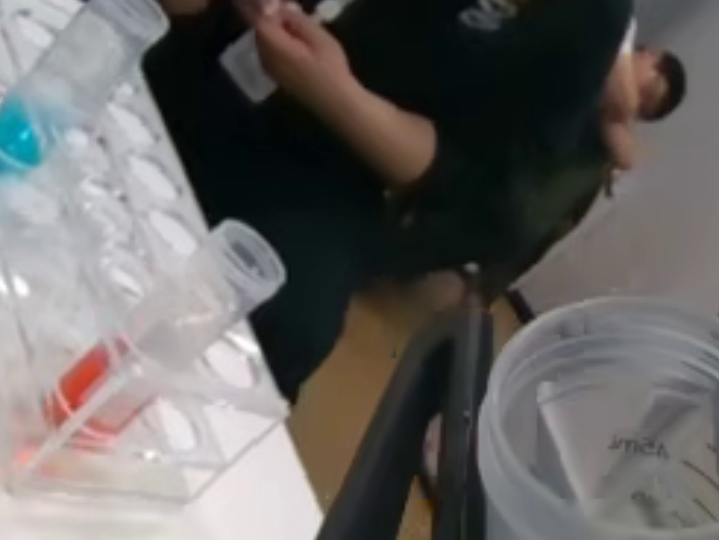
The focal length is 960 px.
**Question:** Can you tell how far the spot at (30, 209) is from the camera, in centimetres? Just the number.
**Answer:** 50.3

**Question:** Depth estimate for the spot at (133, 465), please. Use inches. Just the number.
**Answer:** 16.6

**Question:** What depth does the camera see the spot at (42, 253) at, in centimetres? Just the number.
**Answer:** 48.3

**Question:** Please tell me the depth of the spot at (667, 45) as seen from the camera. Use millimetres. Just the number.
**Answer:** 3654

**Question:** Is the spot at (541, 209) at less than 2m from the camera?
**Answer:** nope

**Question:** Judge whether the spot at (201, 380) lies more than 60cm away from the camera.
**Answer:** nope

